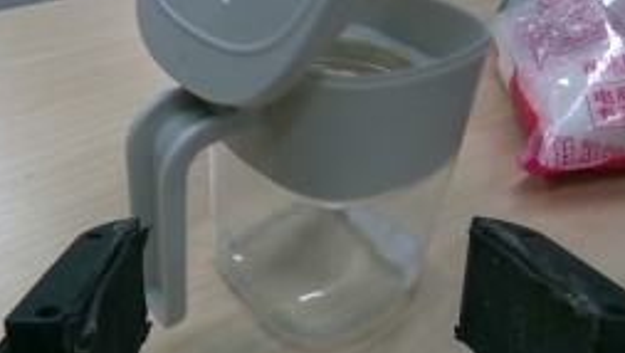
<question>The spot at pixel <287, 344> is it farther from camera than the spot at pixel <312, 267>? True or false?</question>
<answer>False</answer>
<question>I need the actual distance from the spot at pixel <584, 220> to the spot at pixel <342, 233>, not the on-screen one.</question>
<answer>That's roughly 4.6 in.</answer>
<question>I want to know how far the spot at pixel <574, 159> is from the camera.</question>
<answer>Roughly 10.9 in from the viewpoint.</answer>
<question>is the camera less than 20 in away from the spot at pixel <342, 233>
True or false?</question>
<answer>True</answer>
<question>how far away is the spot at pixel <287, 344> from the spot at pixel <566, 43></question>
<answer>My estimate is 9.3 in.</answer>
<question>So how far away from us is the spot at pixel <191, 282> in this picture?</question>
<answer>Estimated at 8.5 in.</answer>
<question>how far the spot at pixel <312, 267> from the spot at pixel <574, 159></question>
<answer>Roughly 5.7 in in a straight line.</answer>
